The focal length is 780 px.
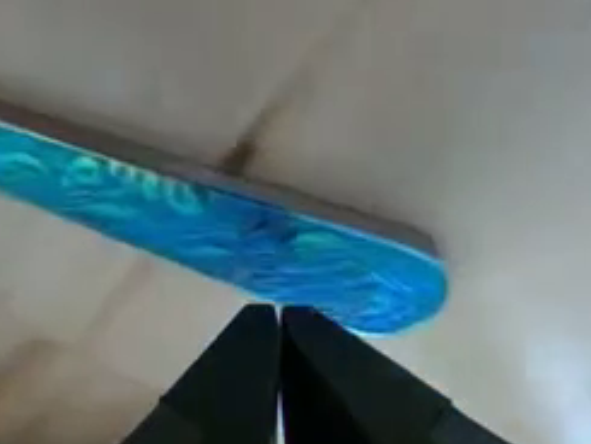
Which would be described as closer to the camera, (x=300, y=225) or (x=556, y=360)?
(x=300, y=225)

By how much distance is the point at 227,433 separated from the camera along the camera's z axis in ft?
0.22

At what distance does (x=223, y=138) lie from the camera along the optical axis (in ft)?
0.36

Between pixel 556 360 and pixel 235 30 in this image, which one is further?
pixel 556 360

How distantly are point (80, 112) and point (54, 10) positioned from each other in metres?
0.01

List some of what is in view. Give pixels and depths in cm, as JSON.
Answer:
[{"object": "teal-blue handle", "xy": [13, 172], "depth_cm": 10.0}]

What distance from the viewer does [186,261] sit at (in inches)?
4.43

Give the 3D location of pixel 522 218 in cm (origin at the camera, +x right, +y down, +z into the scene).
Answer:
(3.5, -0.1, 12.8)

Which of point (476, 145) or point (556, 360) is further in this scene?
point (556, 360)

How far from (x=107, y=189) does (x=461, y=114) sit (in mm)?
51

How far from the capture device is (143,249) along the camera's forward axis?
11.2 cm

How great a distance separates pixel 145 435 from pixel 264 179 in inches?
2.00

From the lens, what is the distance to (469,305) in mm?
140

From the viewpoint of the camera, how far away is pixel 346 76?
10.8 centimetres

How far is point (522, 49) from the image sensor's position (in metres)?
0.11

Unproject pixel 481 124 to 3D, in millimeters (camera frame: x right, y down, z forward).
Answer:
(26, -14, 115)

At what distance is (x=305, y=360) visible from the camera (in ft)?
0.28

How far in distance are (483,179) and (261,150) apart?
0.03 meters
